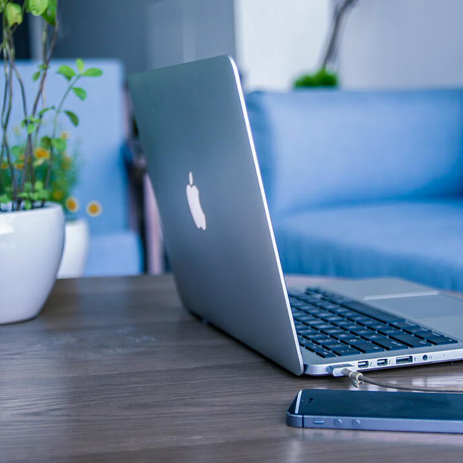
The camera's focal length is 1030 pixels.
What's the z-distance of the white ceramic pot at (75, 249) from the camera?
around 69.6 inches
what is distance of the silver laptop lid at (214, 204) to the camera
around 28.9 inches
What's the depth of the keyboard key at (372, 312) in this frame?
around 31.3 inches
Work out how far the silver laptop lid at (214, 204) is from the laptop keyboard at (352, 326).
around 5.4 inches
